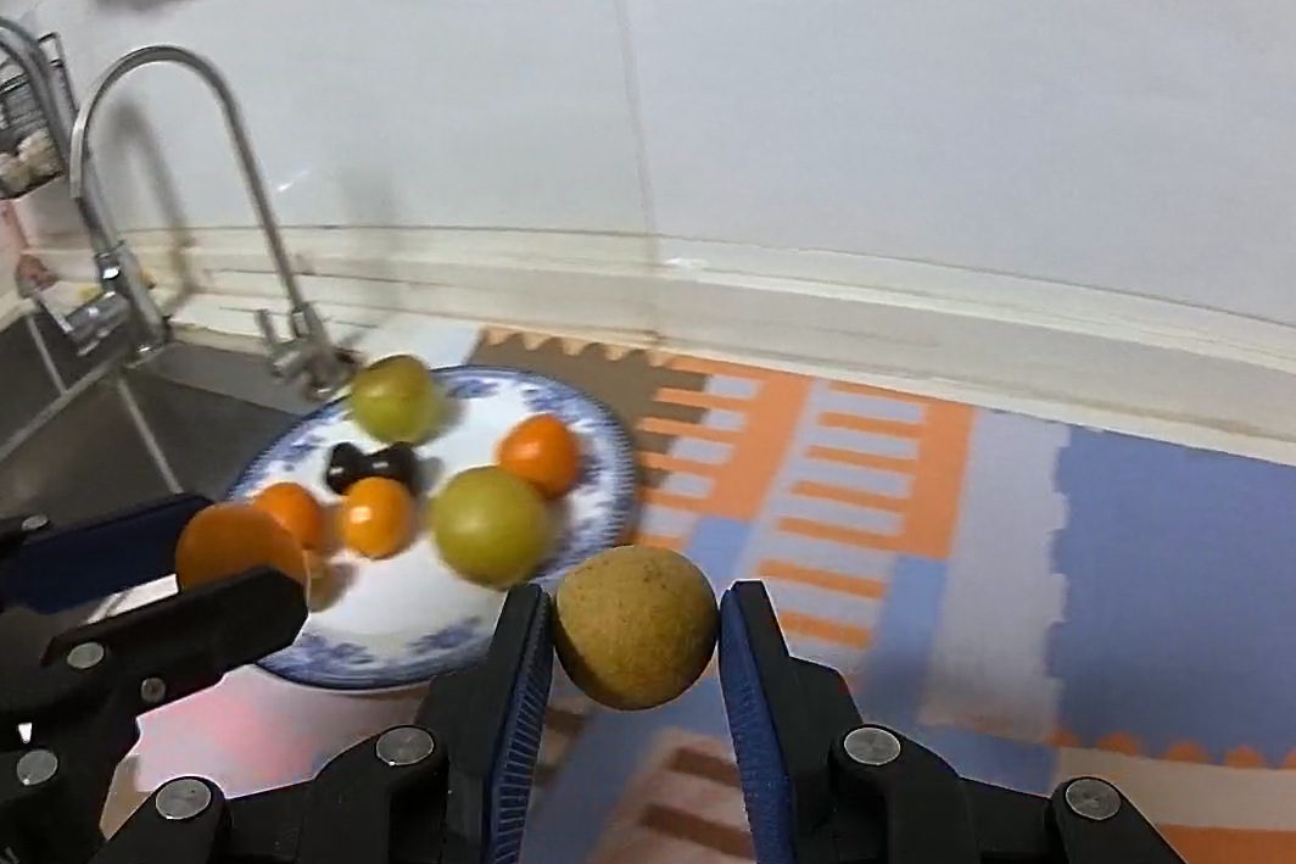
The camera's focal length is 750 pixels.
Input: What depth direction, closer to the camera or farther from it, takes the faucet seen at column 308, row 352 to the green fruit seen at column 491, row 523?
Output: closer
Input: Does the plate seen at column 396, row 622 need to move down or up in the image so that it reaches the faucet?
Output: up
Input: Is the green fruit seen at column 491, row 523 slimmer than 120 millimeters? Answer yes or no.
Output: Yes
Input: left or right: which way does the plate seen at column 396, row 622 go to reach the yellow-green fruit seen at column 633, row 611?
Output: right
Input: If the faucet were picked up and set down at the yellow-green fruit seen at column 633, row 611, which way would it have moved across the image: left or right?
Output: right
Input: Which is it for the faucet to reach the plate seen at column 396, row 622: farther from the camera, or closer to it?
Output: closer
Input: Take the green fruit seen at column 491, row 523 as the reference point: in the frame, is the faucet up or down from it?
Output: up
